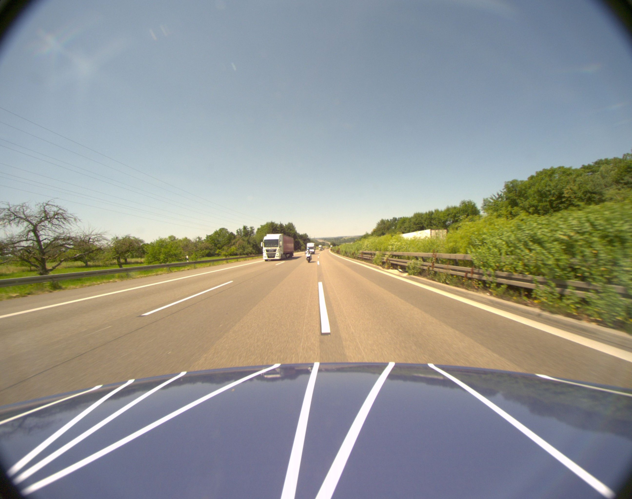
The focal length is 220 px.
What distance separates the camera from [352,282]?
1084 cm

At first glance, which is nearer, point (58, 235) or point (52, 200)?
point (52, 200)

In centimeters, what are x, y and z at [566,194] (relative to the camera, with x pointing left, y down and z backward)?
(-3191, -730, -2838)

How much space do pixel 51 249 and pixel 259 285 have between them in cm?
3032

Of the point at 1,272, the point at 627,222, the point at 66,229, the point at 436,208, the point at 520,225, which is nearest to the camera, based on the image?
the point at 627,222

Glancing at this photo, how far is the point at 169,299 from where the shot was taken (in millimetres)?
8076

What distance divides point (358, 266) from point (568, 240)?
15264 millimetres

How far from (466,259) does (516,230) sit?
5.38 ft

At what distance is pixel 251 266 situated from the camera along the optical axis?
23.1 m

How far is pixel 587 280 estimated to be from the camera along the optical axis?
4332 millimetres

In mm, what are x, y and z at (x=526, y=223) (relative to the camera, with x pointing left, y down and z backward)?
(-5805, -793, -6167)

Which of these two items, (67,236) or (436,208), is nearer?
(67,236)

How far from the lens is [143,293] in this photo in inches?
378

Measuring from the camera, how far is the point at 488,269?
238 inches

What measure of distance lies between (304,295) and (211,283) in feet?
21.4

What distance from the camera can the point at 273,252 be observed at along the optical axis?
31.7 meters

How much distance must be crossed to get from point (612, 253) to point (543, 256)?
894 mm

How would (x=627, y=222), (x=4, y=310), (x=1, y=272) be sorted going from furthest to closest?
1. (x=1, y=272)
2. (x=4, y=310)
3. (x=627, y=222)

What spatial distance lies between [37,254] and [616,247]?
39.0 metres

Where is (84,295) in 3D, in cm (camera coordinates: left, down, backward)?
(1002, 189, -958)

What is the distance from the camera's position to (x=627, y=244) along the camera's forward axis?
351 centimetres

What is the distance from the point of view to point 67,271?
38190 millimetres

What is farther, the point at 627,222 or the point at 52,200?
the point at 52,200
